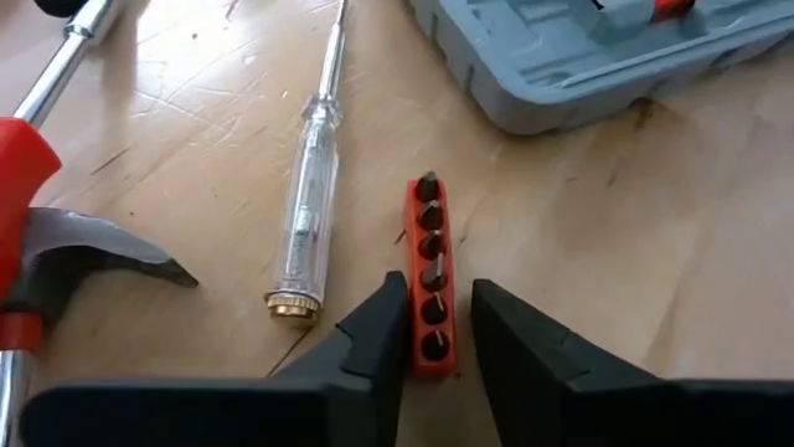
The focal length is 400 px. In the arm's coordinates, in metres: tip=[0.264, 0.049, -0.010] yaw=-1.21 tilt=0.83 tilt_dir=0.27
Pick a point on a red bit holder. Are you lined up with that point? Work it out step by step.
Red bit holder: pixel (432, 276)
Spot straight below the gripper: (437, 297)
Offset right in the picture ≈ -0.004 m
Offset up in the picture ≈ 0.001 m
Picture right, in the arm's axes = (cos(yaw), sin(yaw)) = (cos(-1.21), sin(-1.21)) = (0.353, -0.936)
Picture up, in the arm's axes = (-sin(yaw), cos(yaw)) = (0.936, 0.353)
Move = offset right × picture right + offset up × picture up = -0.004 × (0.353, -0.936) + 0.001 × (0.936, 0.353) = (0.000, 0.004) m
Goal = tip + move = (0.264, 0.049) + (0.000, 0.004) = (0.264, 0.053) m
Distance to move = √(0.000² + 0.004²) = 0.004 m
Lined up (within 0.02 m)? 0.004 < 0.02, so yes
